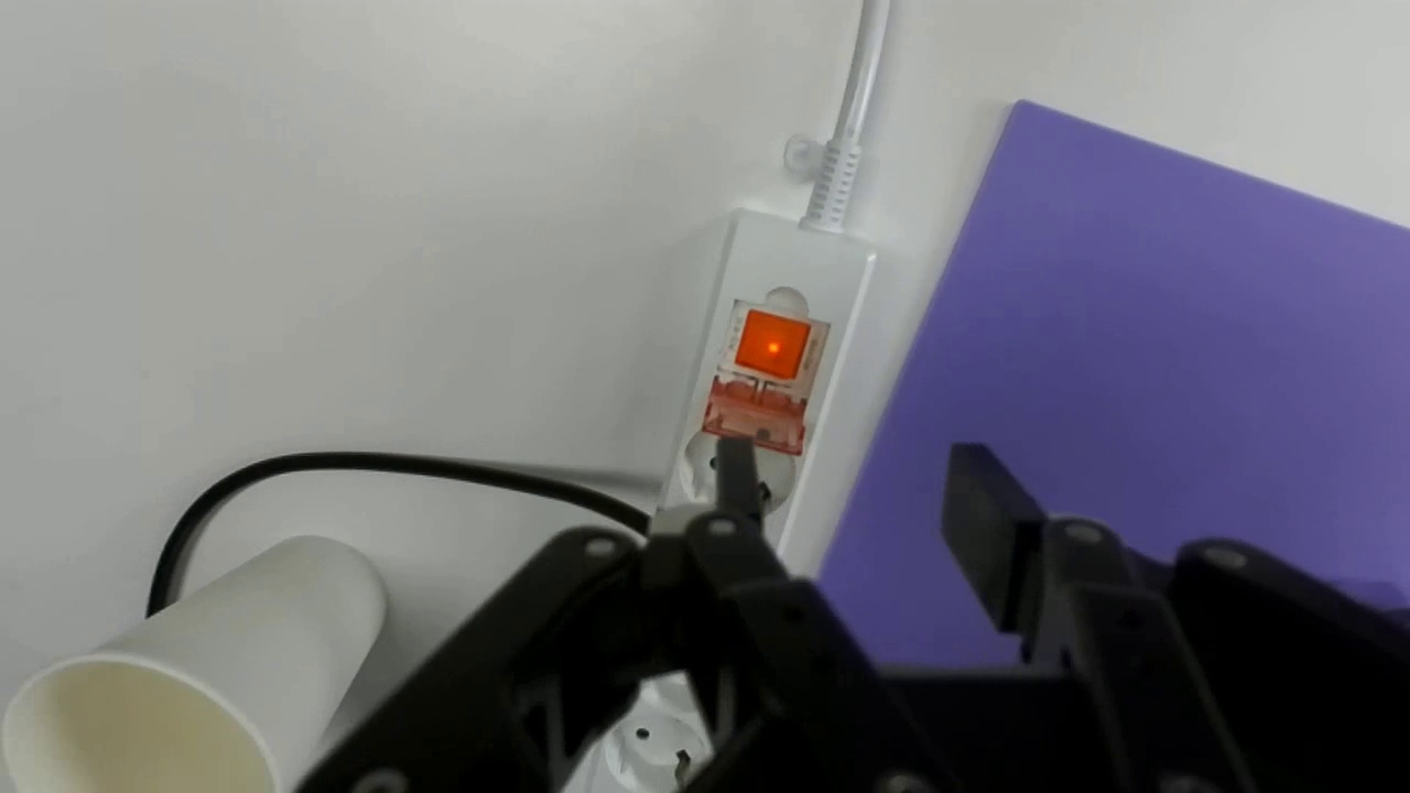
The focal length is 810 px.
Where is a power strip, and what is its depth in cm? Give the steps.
Location: (795, 271)
Opposite edges: (696, 360), (829, 394)
Size in pixels = sqrt((829 - 696)^2 + (394 - 360)^2) = 137 px
Actual size: about 4.7 cm
Depth = focal length * actual size / size in pixels = 810 * 4.7 / 137 = 27.8 cm
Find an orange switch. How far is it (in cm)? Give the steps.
Location: (776, 334)
Opposite edges: (740, 335), (804, 353)
Size in pixels = sqrt((804 - 740)^2 + (353 - 335)^2) = 66 px
Actual size: about 2.2 cm
Depth = focal length * actual size / size in pixels = 810 * 2.2 / 66 = 27.0 cm
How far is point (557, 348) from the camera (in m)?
0.32
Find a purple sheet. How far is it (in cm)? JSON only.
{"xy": [1162, 339], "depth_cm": 30.0}
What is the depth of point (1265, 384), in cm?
30.2
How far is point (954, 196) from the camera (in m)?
0.29
